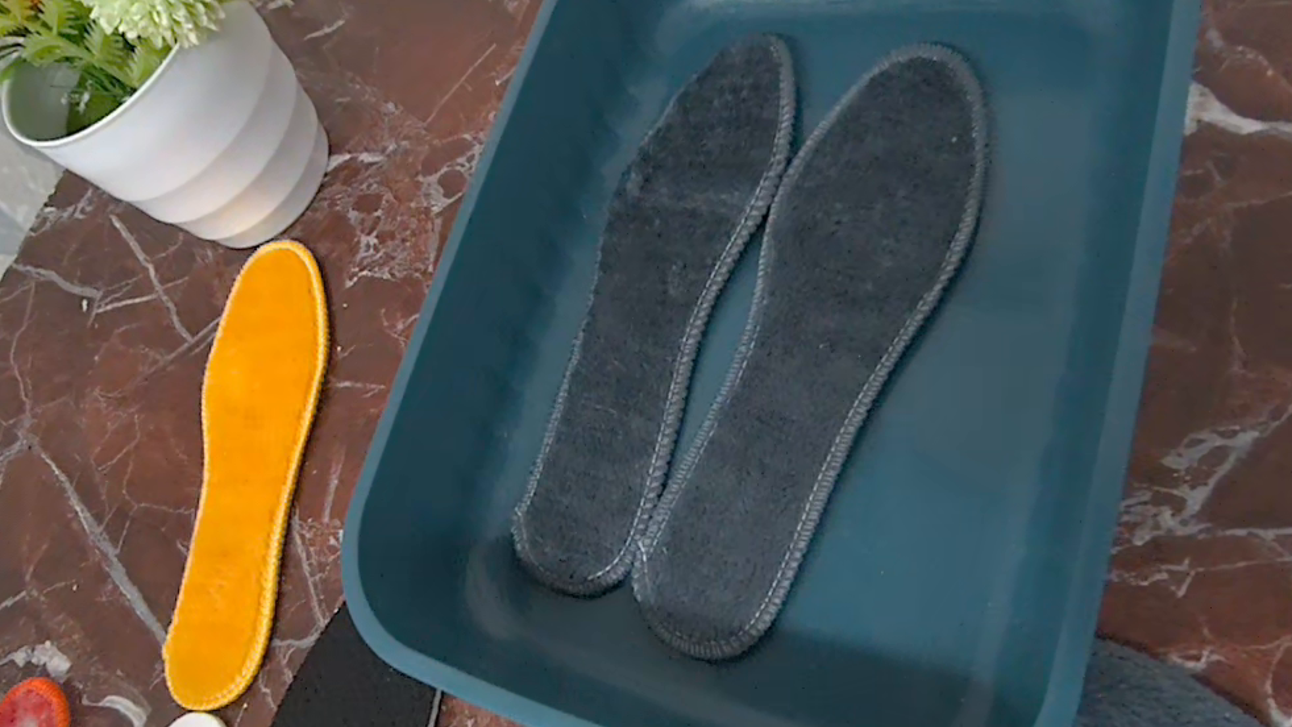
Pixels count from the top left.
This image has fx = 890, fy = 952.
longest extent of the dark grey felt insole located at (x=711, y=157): 254 mm.
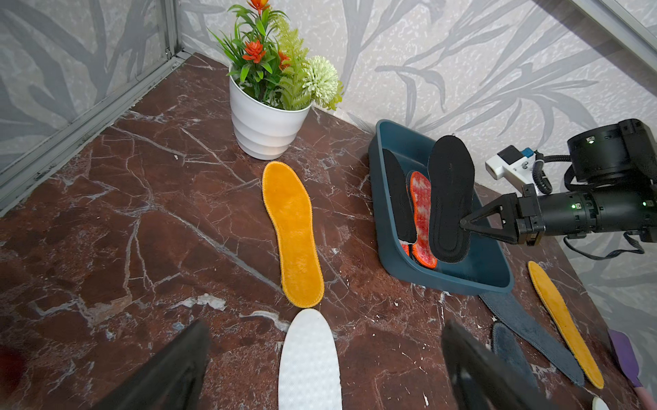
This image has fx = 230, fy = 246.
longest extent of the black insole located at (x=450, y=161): 211 mm.
